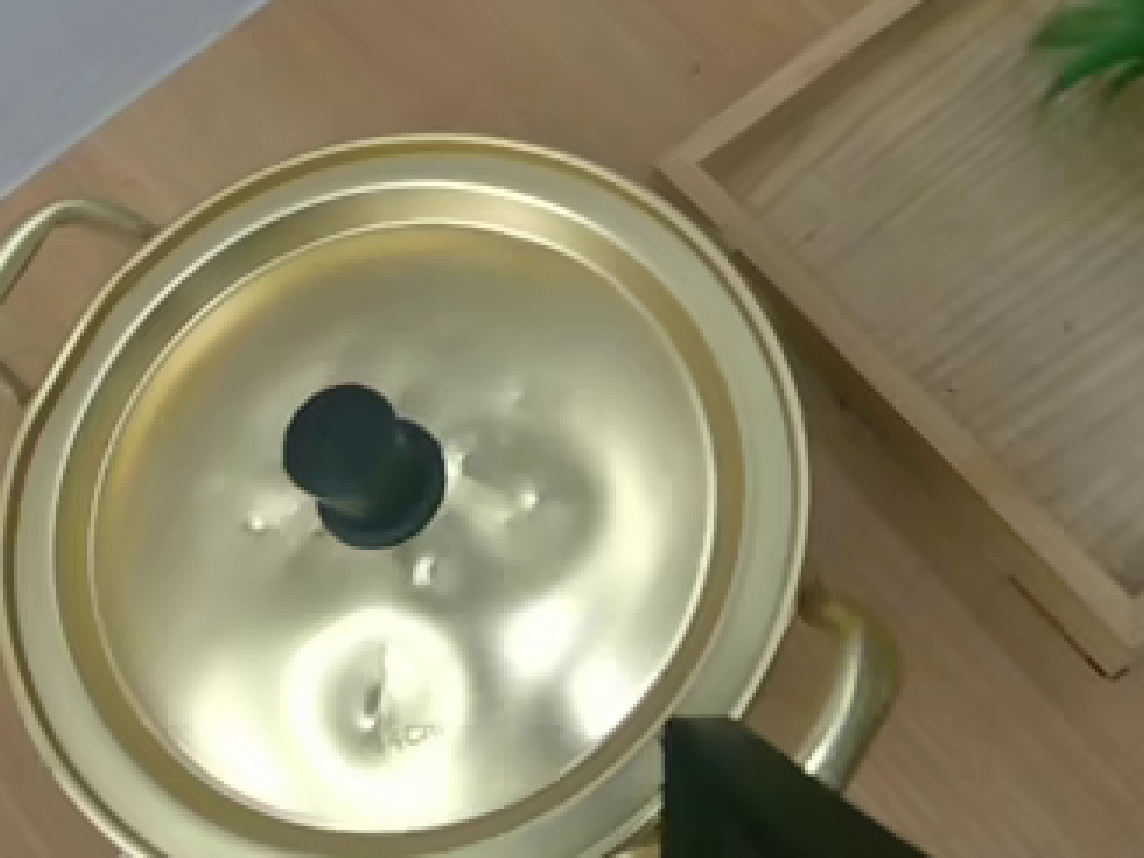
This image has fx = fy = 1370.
Determine whether the black knob near 362,464 is wider than 4.7 centimeters.
A. Yes B. No
Answer: B
How far from the camera would you say the lid near 467,618 is?
A. 7 centimeters B. 26 centimeters C. 14 centimeters
Answer: B
